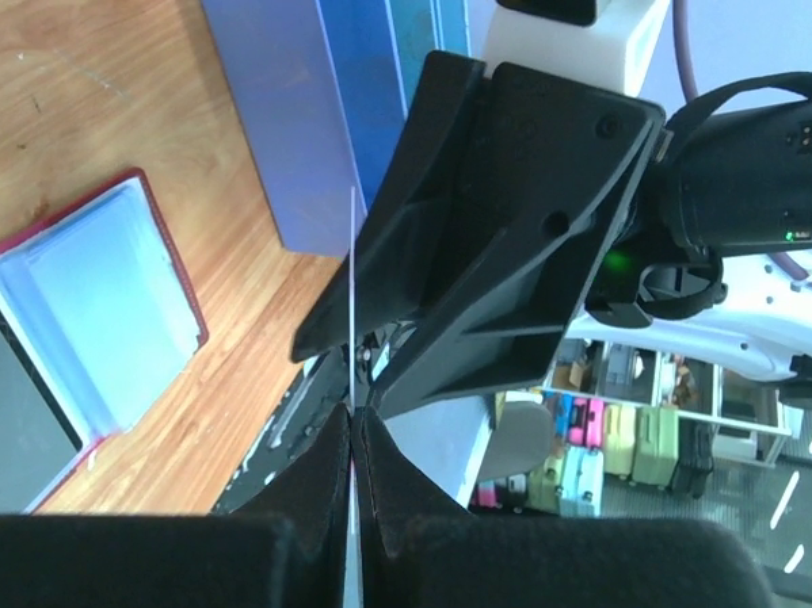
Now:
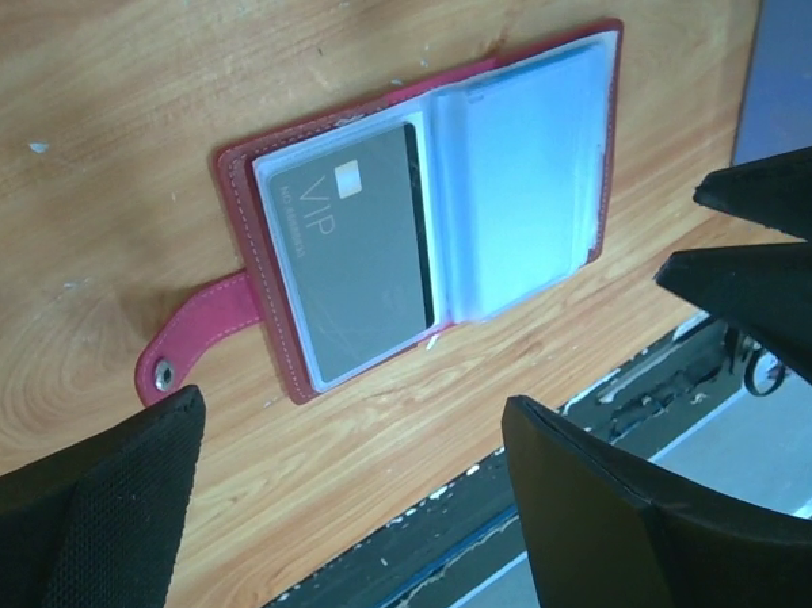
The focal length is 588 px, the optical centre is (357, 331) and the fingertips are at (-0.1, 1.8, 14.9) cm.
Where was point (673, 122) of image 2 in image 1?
[221, 222]
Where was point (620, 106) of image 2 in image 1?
[170, 224]
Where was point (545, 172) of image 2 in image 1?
[125, 294]
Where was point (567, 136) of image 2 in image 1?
[131, 261]
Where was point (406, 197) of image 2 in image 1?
[6, 350]
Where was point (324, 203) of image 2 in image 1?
out of view
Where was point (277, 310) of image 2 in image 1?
out of view
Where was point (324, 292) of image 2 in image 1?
out of view
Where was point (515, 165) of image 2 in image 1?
[95, 297]
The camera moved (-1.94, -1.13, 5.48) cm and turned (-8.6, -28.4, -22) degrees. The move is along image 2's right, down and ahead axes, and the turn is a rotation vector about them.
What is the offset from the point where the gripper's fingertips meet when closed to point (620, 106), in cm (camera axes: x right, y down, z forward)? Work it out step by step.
Match in image 1: (170, 224)
Lens distortion: small
Corrected for the turn = (170, 224) rotated by (8.6, 28.4, 22) degrees = (534, 124)
Shift in x = 534 - 620 = -86 px
Pixels from centre = 534 - 357 = 177 px
Depth = (focal length * move right - pixels from centre * move ahead) / shift = (588 * (-1.94) - 177 * 5.48) / (-86) = (-1140.72 - 969.96) / (-86) = -2110.68 / (-86) = 24.5 cm
Right of the camera ~ 11.1 cm
Down from the camera ~ -9.5 cm
From the fingertips = (right, down, depth) - fingertips = (11.1, -9.5, 24.5) - (-0.1, 1.8, 14.9) = (11.2, -11.3, 9.6) cm
Would closing now pinch that exact spot? no
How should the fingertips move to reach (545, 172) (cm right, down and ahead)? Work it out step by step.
Match in image 1: (125, 294)
Lens distortion: small
Corrected for the turn = (125, 294) rotated by (8.6, 28.4, 22) degrees = (466, 182)
Shift in x = 466 - 545 = -79 px
Pixels from centre = 466 - 357 = 109 px
Depth = (focal length * move right - pixels from centre * move ahead) / shift = (588 * (-1.94) - 109 * 5.48) / (-79) = (-1140.72 - 597.32) / (-79) = -1738.04 / (-79) = 22.0 cm
Right of the camera = (x - centre x) * depth / focal length = (545 - 357) * 22.0 / 588 = 7.0 cm
Down from the camera = (y - centre y) * depth / focal length = (172 - 331) * 22.0 / 588 = -5.9 cm
From the fingertips = (right, down, depth) - fingertips = (7.0, -5.9, 22.0) - (-0.1, 1.8, 14.9) = (7.1, -7.7, 7.1) cm
Would closing now pinch that exact spot? no
